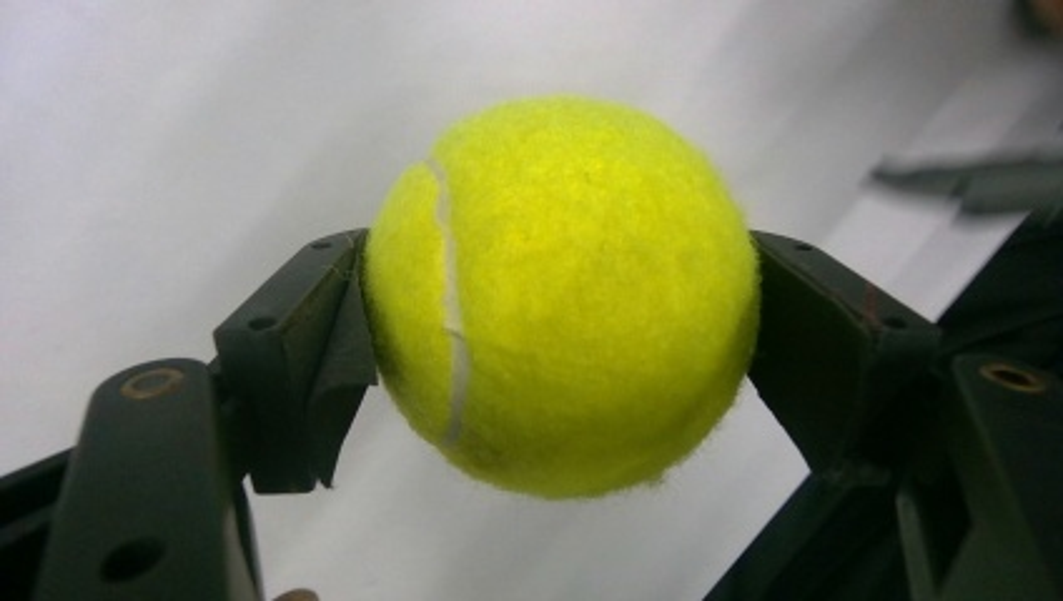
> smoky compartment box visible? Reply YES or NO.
NO
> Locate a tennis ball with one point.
(565, 294)
